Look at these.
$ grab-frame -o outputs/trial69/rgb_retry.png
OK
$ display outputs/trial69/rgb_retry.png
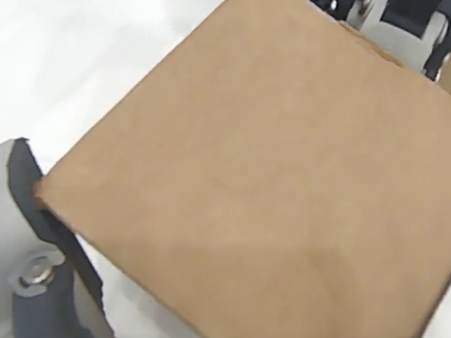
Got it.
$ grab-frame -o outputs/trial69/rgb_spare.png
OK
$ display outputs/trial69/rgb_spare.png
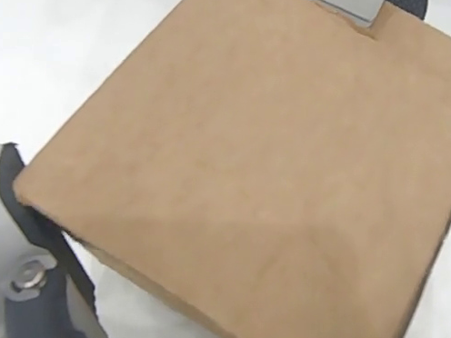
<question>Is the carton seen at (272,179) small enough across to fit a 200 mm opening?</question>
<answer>Yes.</answer>
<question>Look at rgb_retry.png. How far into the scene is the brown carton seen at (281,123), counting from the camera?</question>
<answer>Around 99 mm.</answer>
